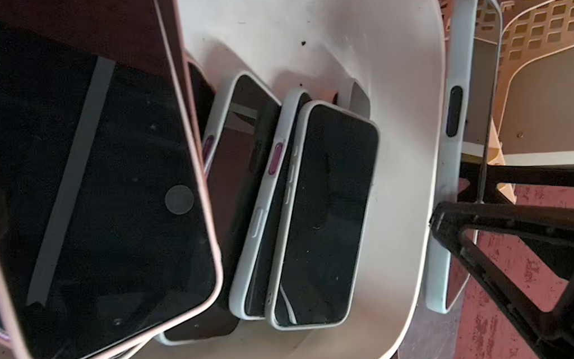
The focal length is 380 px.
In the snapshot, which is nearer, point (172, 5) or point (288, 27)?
point (172, 5)

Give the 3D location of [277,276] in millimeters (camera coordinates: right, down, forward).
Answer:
(-5, 60, 244)

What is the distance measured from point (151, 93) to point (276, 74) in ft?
0.439

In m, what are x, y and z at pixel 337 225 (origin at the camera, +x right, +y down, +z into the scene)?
(0.038, 0.032, 0.274)

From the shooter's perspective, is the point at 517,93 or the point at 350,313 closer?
the point at 350,313

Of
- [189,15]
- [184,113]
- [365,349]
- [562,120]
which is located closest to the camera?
[184,113]

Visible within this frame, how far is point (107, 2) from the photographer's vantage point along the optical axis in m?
0.150

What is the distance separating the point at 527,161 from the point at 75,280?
50.7 cm

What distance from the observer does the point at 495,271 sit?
0.541ft

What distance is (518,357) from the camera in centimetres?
68.4

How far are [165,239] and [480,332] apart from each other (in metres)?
0.785

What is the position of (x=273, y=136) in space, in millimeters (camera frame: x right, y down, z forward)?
(-8, -26, 252)

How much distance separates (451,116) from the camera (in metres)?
0.209

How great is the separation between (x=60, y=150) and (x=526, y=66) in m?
0.537

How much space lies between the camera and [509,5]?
42.6cm

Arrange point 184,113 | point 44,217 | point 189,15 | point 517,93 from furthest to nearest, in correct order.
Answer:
point 517,93, point 189,15, point 184,113, point 44,217

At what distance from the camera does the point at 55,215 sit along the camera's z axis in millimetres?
135

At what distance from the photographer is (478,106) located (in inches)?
8.62

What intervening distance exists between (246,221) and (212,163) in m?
0.045

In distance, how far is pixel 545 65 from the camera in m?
0.463

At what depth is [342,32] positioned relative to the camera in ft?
1.076

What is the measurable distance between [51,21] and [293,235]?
164mm

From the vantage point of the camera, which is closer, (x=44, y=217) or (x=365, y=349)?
(x=44, y=217)
